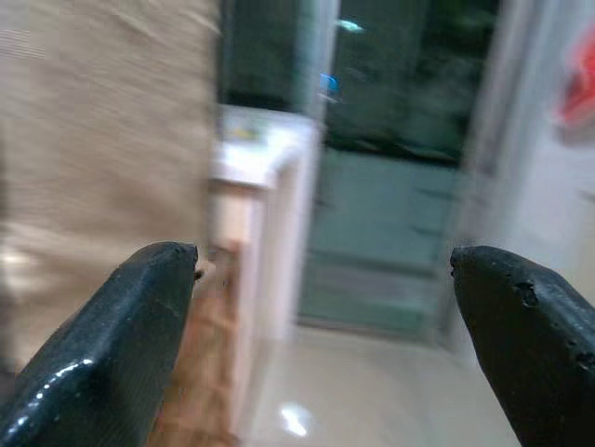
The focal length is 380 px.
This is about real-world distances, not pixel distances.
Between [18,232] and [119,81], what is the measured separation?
0.128 m

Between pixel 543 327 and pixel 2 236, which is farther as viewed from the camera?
pixel 2 236

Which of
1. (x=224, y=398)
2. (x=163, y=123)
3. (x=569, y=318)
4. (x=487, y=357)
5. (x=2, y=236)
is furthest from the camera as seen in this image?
(x=224, y=398)

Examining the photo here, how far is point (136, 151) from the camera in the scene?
314 millimetres

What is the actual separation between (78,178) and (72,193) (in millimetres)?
11

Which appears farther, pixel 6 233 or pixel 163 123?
pixel 163 123

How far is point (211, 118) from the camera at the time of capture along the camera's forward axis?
0.477 m

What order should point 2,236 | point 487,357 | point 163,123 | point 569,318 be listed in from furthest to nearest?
1. point 163,123
2. point 2,236
3. point 487,357
4. point 569,318

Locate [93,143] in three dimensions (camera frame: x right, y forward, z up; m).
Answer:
(-0.145, 0.265, 0.054)

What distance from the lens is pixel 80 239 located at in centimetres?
26.9

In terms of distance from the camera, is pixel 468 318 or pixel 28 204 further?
pixel 28 204

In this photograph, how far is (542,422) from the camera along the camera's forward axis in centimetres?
6.9

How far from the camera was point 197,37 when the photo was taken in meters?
0.406

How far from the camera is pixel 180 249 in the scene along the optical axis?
0.302 feet

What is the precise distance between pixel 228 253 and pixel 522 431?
2.157ft

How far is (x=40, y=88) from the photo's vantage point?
226mm

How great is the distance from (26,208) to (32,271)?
42mm

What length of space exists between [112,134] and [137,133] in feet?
0.100

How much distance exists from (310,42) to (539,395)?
1211 millimetres

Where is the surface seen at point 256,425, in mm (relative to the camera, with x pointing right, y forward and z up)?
(-111, 993, -545)

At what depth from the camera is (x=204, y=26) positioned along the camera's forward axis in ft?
1.389

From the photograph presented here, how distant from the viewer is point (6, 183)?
227mm

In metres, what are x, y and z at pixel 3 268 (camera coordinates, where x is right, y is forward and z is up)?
(-0.185, 0.235, -0.031)
